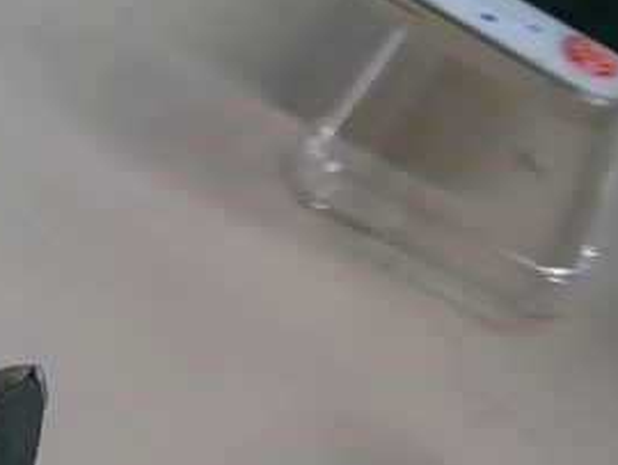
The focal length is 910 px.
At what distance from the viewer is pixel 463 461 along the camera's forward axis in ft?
0.485

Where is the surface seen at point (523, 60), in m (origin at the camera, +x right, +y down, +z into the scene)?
(0.039, -0.031, 0.172)

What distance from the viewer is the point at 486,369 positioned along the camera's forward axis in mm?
166

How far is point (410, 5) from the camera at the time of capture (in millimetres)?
177

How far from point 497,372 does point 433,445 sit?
0.079 ft

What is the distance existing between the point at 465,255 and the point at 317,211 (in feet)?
0.105

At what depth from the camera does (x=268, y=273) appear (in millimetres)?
169

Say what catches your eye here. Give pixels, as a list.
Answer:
- clear plastic phone case (468, 184)

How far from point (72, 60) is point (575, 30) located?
0.102 meters

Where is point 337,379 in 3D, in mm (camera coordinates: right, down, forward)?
(5, 26, 155)

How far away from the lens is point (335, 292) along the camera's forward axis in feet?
0.561

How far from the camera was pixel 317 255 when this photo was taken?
0.177 m

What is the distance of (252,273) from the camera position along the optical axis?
0.551 ft

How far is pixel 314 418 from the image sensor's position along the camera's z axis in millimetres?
147

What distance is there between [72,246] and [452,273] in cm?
7.5
